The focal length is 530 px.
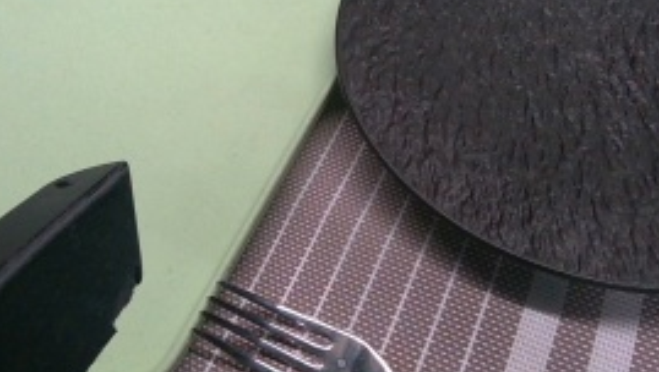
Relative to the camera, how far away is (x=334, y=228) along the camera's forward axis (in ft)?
0.657

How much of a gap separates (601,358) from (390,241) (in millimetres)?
77

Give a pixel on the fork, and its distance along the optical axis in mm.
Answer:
(344, 365), 177 mm

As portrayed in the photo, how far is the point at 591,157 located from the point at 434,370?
93 millimetres

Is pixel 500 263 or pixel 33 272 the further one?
pixel 500 263

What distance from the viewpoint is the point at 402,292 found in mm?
187

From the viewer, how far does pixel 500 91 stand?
0.204 meters

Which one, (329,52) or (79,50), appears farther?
(79,50)

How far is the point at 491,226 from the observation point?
0.174m

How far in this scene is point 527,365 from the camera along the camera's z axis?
0.171 meters

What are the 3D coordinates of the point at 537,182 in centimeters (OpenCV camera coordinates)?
(7.3, -0.1, 18.3)

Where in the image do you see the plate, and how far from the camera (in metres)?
[616,59], 0.206 metres

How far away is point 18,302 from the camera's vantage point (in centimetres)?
6.3

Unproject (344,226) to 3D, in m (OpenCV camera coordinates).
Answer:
(0.006, 0.015, 0.200)

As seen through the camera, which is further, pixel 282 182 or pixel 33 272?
pixel 282 182

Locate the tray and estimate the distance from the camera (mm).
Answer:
(13, 50), 263 mm

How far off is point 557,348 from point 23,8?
29.3 centimetres

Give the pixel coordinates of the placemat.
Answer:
(407, 270)

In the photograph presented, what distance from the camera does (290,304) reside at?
190 millimetres

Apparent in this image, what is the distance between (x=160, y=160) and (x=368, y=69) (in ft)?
0.307

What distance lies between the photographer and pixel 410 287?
187 millimetres
